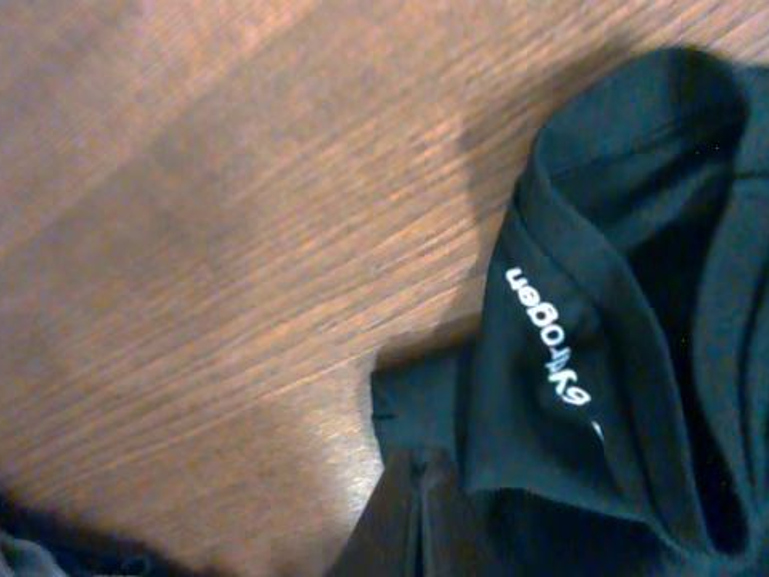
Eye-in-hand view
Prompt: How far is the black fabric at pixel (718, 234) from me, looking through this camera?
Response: 13.9 cm

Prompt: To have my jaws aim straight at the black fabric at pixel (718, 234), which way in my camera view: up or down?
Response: up

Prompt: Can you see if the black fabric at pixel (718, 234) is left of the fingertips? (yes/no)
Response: no

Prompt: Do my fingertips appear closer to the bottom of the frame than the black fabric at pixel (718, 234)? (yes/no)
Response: yes

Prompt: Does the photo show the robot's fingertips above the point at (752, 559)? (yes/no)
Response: yes

